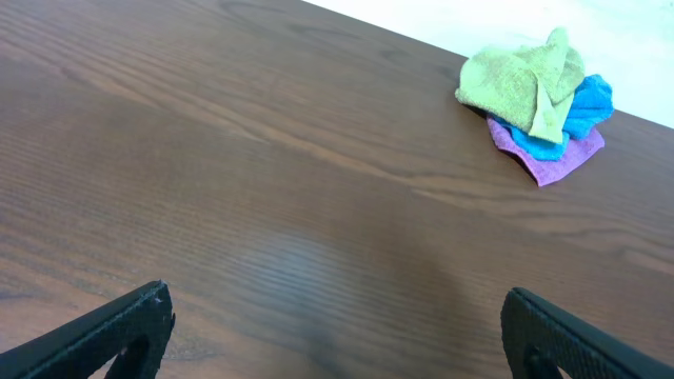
answer left or right: which way must the green cloth at [520, 82] move to be horizontally centred in the image?
left
Assuming the fingertips can cover 80cm in a straight line, is the purple cloth at [549, 172] too far for them to reach?
no
Up or down: where is the green cloth at [520, 82] in the image relative to the purple cloth at [549, 172]?
up
If the gripper were moved 20cm forward, would its fingertips pass beyond the green cloth at [520, 82]?
no
